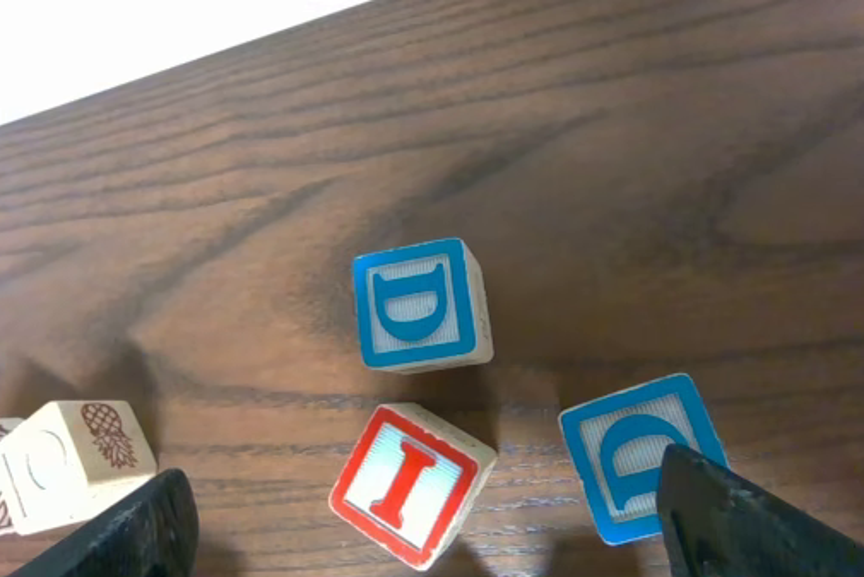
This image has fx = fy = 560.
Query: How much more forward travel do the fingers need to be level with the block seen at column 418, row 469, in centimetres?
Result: I'd say 3.4 cm.
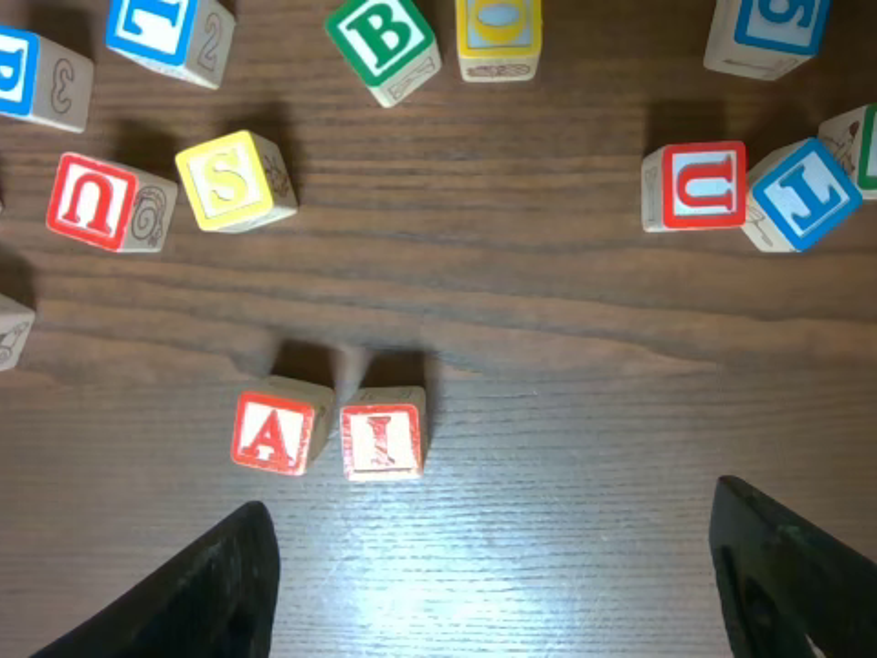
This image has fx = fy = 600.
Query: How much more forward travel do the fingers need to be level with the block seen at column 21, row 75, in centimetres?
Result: I'd say 15.9 cm.
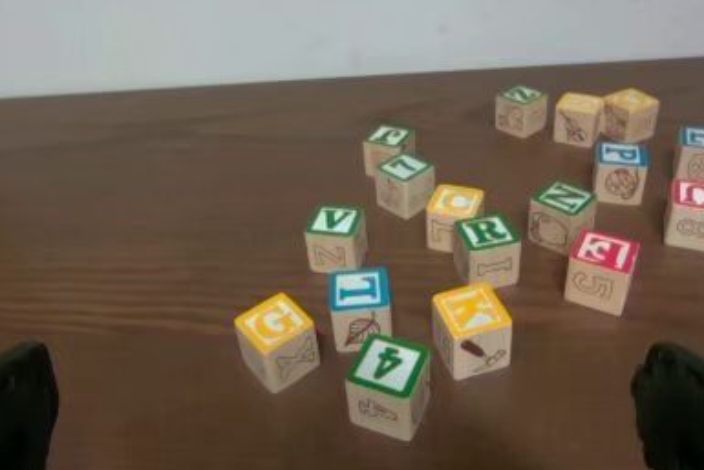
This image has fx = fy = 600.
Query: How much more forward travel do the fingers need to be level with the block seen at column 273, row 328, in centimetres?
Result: I'd say 15.3 cm.
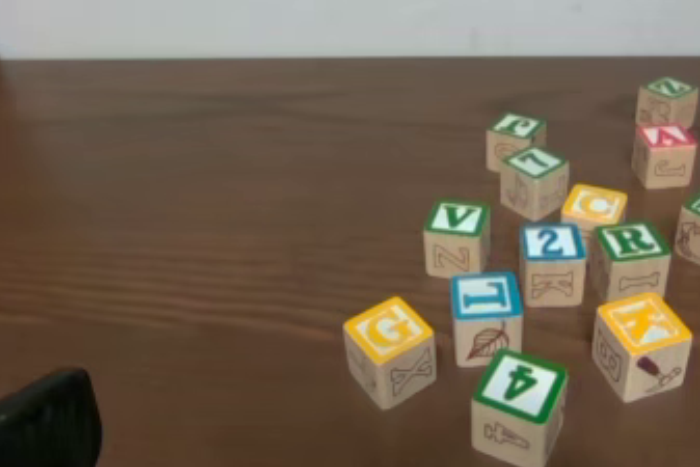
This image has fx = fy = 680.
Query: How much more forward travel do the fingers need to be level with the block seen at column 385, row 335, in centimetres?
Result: I'd say 15.6 cm.
